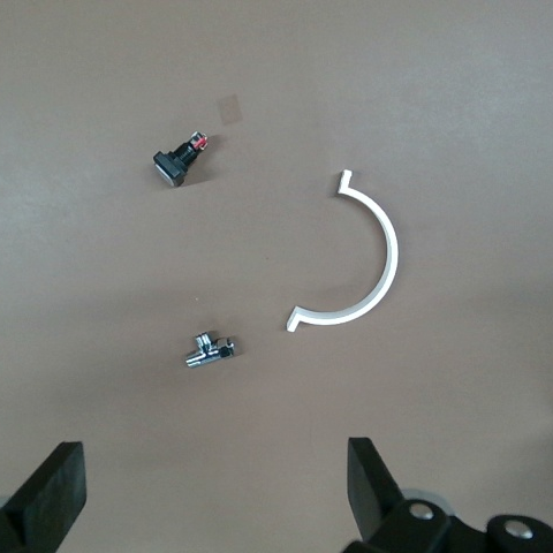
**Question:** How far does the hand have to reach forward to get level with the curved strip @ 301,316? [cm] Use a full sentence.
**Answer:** The fingertips would draw even with the curved strip @ 301,316 after a forward move of 36.6 cm.

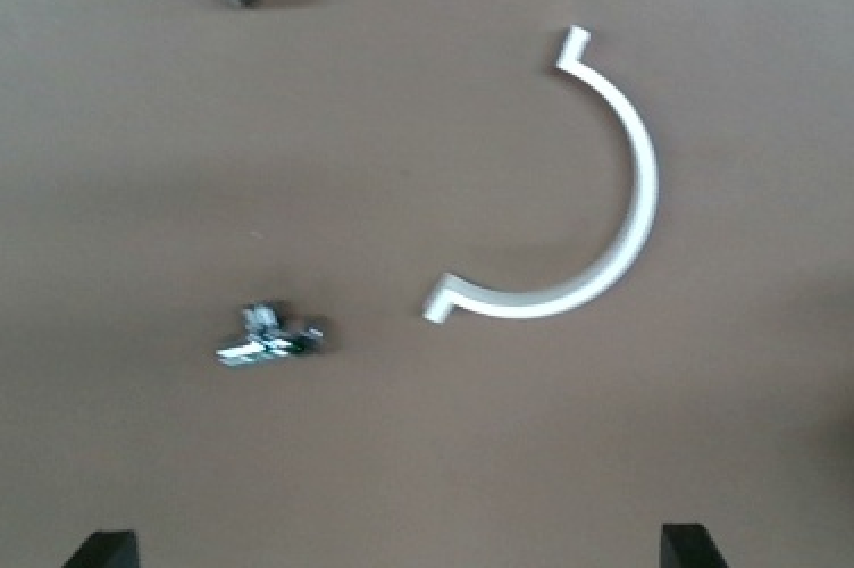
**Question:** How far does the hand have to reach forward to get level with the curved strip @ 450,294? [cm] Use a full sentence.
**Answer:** The fingertips would draw even with the curved strip @ 450,294 after a forward move of 37.4 cm.

